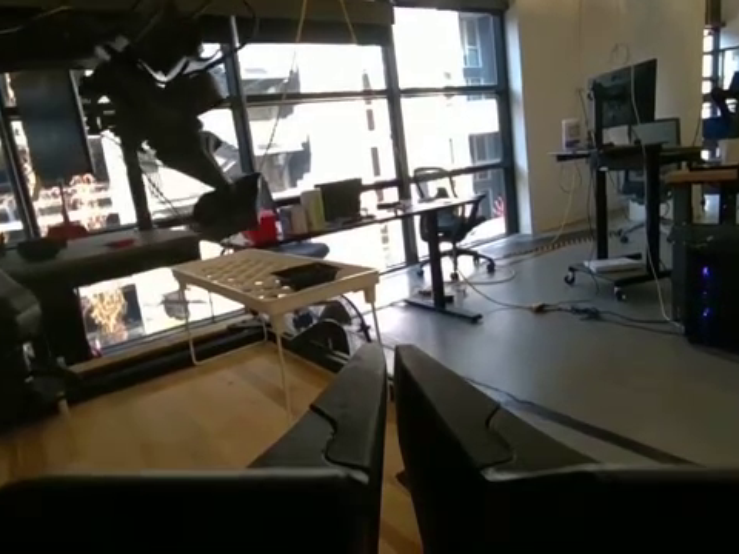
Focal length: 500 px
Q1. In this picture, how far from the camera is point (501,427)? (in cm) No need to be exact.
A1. 7cm

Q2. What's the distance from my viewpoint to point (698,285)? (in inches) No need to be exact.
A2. 103in

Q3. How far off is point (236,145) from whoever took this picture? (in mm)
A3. 3488mm

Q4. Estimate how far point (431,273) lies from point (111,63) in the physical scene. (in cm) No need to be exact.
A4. 319cm

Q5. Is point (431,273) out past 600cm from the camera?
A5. no

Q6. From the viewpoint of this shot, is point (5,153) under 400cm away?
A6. yes

